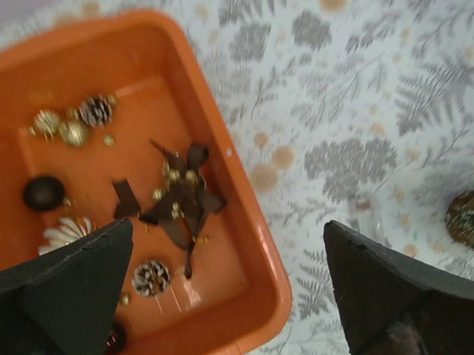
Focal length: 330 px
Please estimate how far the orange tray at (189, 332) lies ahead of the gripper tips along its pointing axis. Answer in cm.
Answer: 3.1 cm
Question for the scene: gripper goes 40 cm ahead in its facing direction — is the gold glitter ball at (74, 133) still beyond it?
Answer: no
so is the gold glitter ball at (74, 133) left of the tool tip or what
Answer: yes
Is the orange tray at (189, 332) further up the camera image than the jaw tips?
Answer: no
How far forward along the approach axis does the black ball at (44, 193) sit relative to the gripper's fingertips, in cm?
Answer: 16.1 cm
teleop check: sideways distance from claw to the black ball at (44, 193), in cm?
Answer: left by 22.1 cm
